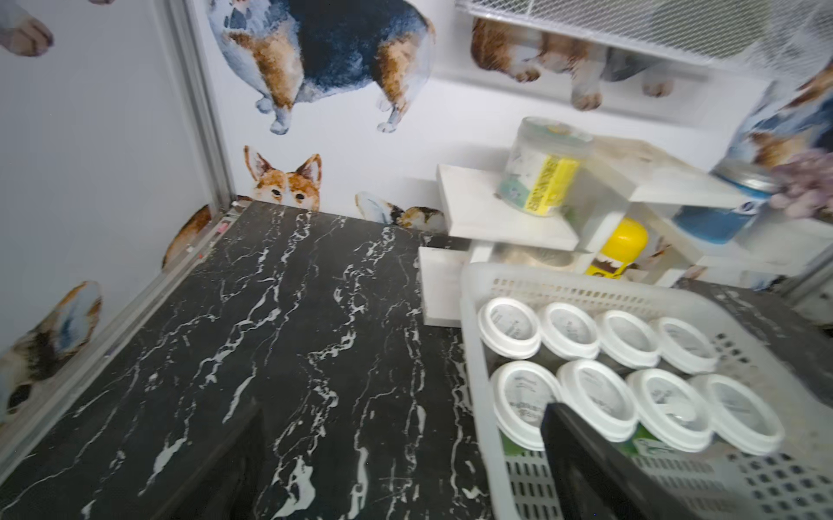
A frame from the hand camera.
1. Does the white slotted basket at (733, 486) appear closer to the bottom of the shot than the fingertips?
Yes
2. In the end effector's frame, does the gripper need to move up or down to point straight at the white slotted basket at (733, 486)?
Down
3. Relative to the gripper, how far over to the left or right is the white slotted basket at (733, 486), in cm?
Right 34.6 cm
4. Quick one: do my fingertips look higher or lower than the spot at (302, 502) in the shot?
Higher
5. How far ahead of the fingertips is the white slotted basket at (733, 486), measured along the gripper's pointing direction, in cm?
10.8 cm
